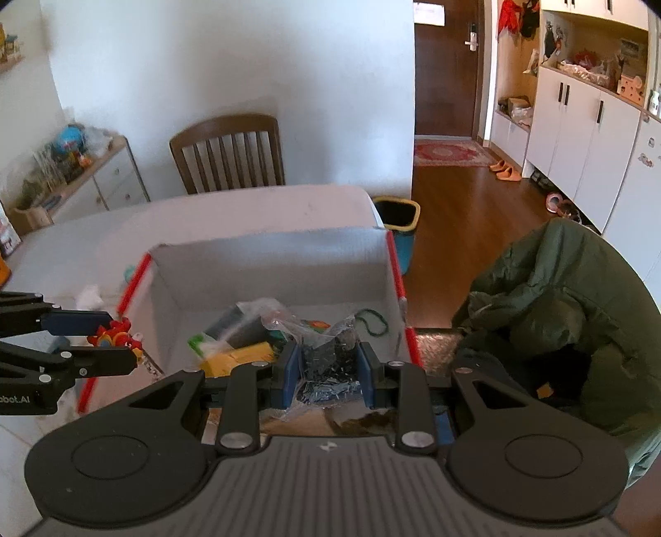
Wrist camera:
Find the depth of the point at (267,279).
352 mm
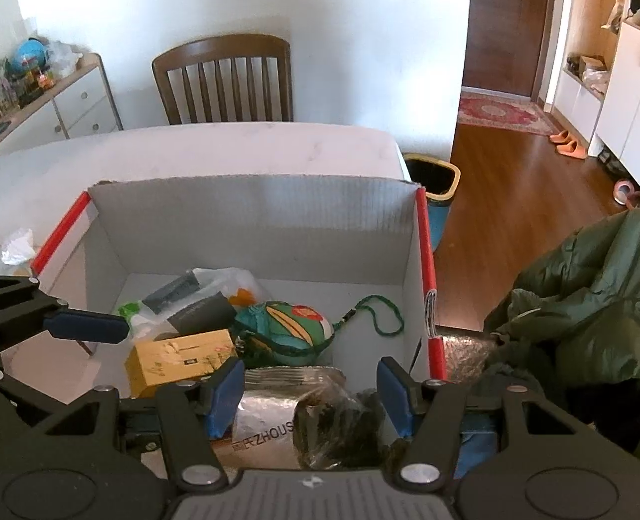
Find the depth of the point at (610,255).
410 mm
